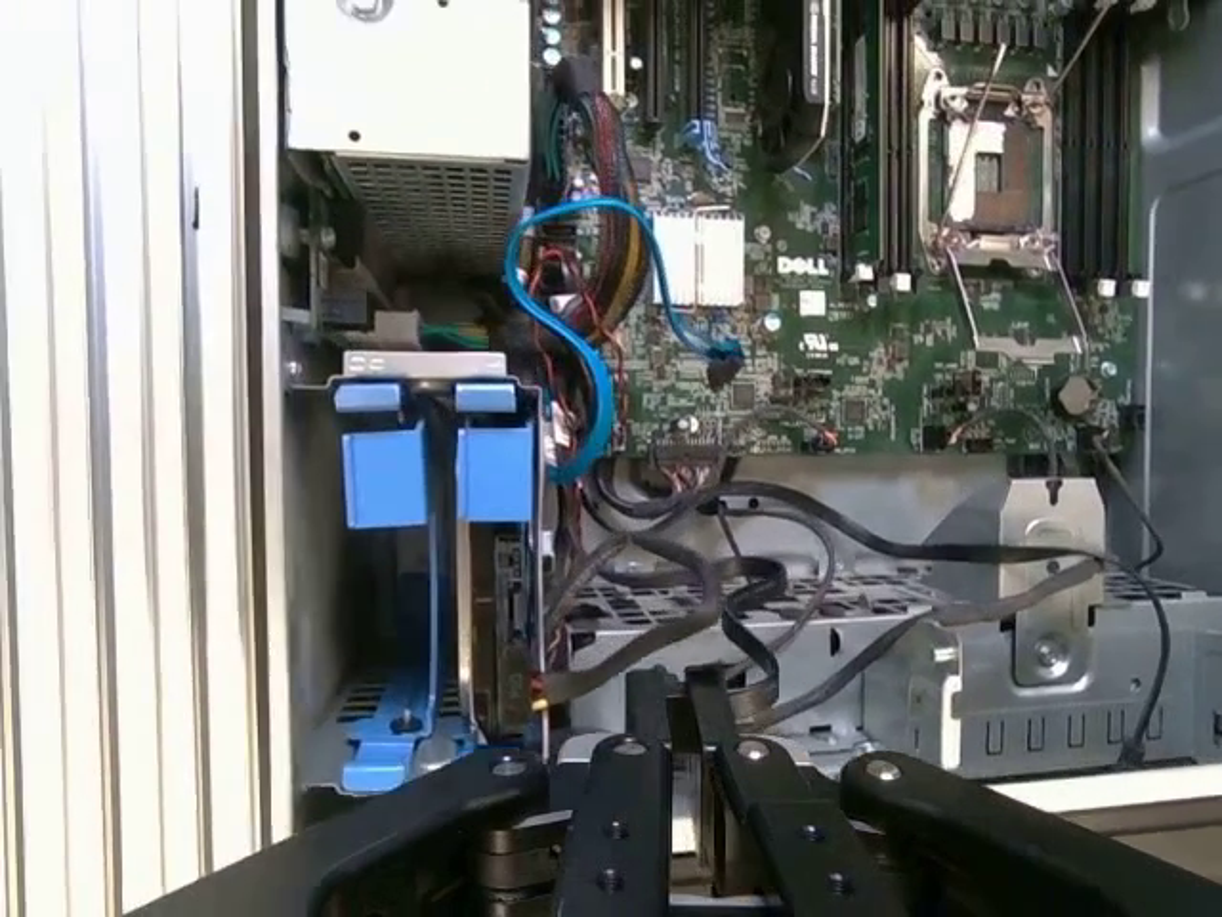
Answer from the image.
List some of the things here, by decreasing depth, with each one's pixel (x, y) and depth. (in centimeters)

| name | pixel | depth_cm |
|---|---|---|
| black cable | [1054, 461] | 39.8 |
| CPU socket | [986, 153] | 38.1 |
| green motherboard | [846, 321] | 37.4 |
| black cable | [762, 415] | 36.7 |
| black cable | [600, 478] | 35.7 |
| white heatsink | [703, 253] | 35.2 |
| black cable | [953, 614] | 26.4 |
| black cable | [556, 686] | 21.6 |

